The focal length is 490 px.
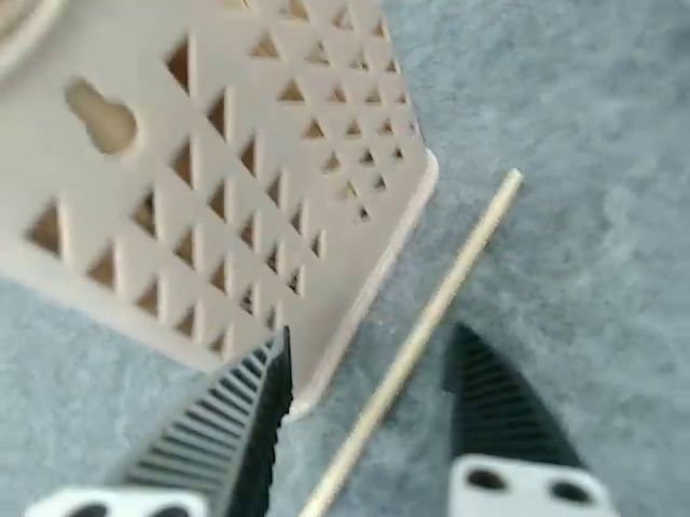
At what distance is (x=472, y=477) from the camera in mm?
74

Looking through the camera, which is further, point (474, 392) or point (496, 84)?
point (496, 84)

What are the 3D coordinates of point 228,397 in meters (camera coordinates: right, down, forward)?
(-0.021, 0.029, 0.097)

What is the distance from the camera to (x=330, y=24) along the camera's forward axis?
0.144m

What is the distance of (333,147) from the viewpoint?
16.0cm

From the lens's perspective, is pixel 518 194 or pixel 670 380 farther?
pixel 518 194

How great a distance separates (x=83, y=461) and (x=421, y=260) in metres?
0.157

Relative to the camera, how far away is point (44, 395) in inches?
8.60

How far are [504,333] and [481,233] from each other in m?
0.039

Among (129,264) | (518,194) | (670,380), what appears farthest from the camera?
(518,194)

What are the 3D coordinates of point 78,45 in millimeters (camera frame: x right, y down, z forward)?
(-49, -39, 94)

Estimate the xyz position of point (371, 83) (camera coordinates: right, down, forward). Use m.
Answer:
(0.013, -0.057, 0.165)

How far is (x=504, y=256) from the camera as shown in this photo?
177mm

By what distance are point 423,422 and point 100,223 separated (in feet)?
0.363

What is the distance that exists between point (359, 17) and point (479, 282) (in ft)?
0.318

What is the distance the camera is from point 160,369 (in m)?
0.207

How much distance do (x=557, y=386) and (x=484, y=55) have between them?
0.148m

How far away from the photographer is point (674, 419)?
141 mm

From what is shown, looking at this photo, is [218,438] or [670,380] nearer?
[218,438]

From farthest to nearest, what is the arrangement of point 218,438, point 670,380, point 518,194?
point 518,194 → point 670,380 → point 218,438

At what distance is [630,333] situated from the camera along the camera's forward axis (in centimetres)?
15.4

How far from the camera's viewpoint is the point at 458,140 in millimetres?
206

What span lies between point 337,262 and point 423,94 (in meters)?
0.097
